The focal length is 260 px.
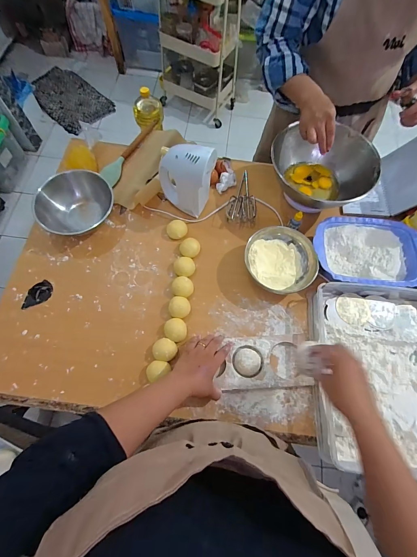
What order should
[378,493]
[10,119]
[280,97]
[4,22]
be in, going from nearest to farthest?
[378,493]
[280,97]
[10,119]
[4,22]

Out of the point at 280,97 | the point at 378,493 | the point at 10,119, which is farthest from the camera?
the point at 10,119

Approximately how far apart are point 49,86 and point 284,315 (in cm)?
233.6

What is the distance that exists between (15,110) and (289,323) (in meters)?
1.852

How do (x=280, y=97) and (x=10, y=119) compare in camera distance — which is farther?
(x=10, y=119)

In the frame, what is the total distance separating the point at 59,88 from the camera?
6.188 ft

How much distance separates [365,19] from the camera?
1.849 ft

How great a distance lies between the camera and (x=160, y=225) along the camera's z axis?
0.716 meters

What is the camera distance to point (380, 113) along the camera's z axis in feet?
2.559

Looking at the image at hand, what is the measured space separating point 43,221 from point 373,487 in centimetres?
77.4

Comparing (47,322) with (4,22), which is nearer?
(47,322)

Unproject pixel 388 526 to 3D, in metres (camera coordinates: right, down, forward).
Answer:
(0.218, 0.300, 0.320)

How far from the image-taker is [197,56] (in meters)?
1.516

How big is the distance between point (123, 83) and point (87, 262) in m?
1.919

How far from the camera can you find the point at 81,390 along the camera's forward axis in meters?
0.561

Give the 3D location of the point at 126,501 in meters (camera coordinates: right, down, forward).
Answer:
(-0.057, 0.155, 0.184)

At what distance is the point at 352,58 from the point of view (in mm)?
616

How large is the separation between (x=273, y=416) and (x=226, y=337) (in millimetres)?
185

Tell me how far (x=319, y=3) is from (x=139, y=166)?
0.557m

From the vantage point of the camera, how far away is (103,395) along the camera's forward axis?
0.554 meters

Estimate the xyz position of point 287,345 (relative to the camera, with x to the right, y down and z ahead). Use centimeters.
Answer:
(18.0, 15.2, 60.0)

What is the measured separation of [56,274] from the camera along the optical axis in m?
0.652

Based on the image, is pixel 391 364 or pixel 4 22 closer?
pixel 391 364
